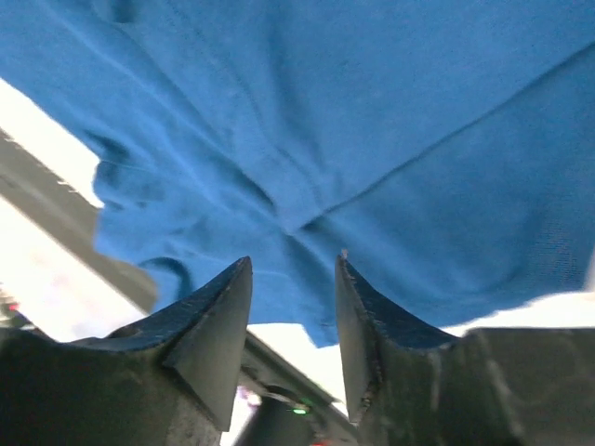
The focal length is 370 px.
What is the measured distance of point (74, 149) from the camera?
289 millimetres

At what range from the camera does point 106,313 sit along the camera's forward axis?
48.2 cm

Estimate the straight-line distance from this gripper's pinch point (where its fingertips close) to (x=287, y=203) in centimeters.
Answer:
5.3

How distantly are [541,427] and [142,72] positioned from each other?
222mm

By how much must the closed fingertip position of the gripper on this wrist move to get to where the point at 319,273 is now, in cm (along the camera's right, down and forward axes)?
(1.4, 1.3, 7.1)

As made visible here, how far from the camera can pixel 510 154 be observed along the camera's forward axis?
0.441 feet

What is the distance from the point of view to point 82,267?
42.6 cm

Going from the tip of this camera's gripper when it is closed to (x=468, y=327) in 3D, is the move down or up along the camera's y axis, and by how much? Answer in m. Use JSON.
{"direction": "down", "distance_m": 0.039}

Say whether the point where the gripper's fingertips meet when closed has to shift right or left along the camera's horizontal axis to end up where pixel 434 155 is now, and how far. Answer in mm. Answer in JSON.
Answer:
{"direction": "right", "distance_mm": 58}

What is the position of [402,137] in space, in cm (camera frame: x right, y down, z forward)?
(4.0, -3.4, 15.1)

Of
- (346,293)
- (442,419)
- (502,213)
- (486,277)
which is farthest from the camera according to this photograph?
(486,277)

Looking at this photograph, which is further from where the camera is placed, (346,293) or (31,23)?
(31,23)

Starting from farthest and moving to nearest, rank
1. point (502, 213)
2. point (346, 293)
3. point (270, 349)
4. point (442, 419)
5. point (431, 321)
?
point (270, 349), point (431, 321), point (502, 213), point (346, 293), point (442, 419)

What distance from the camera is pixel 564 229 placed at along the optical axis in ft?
0.46

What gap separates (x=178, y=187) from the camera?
24.5 centimetres

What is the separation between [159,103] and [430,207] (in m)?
0.16

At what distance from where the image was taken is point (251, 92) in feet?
0.56

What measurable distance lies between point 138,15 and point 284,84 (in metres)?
0.09

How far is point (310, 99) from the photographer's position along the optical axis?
161 millimetres

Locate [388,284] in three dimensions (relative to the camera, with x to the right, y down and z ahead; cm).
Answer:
(4.6, 3.5, 20.1)

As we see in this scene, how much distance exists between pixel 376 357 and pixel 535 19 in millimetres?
112

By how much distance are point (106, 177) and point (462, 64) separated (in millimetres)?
228

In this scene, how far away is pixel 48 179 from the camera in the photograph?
341 millimetres

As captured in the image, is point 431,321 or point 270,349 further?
point 270,349

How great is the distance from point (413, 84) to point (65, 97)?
23.6 centimetres

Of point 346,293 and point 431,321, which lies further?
point 431,321

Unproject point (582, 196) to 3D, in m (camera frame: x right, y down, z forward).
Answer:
(0.101, -0.009, 0.131)
